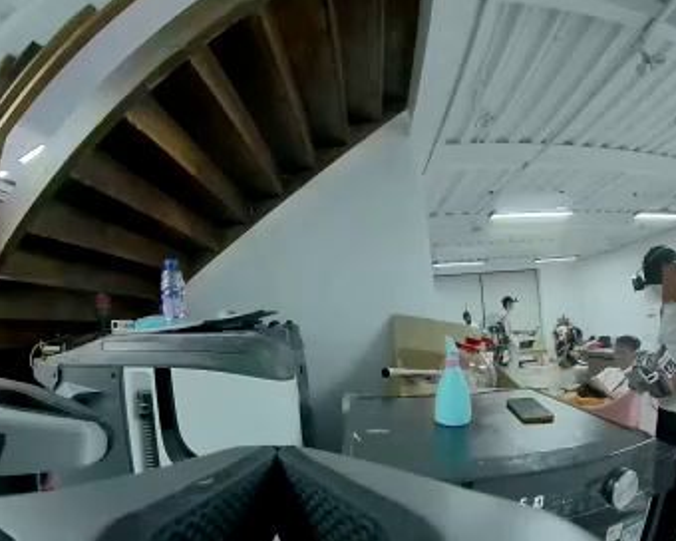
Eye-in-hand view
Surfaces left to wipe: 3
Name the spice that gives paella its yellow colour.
Saffron.
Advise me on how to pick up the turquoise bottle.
Grip its body gently and keep it upright.
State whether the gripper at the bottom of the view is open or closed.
The gripper looks closed, with its fingertips together.
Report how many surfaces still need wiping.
3 surfaces.
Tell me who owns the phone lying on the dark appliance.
Can't tell from the photo.
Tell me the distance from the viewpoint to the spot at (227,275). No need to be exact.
188 cm.
